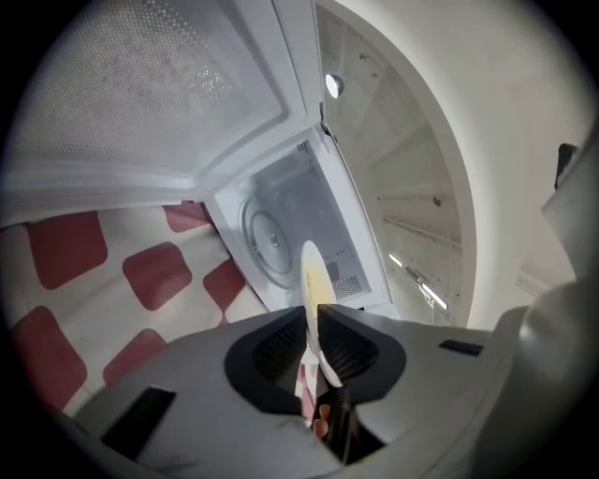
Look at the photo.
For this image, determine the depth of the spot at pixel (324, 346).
It's about 95 millimeters away.
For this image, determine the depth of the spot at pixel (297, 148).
It's about 196 millimeters away.
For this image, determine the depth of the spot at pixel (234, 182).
It's about 216 millimeters away.
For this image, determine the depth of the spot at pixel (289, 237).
It's about 486 millimeters away.
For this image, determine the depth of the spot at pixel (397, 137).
It's about 2100 millimeters away.
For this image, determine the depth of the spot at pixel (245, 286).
It's about 270 millimeters away.
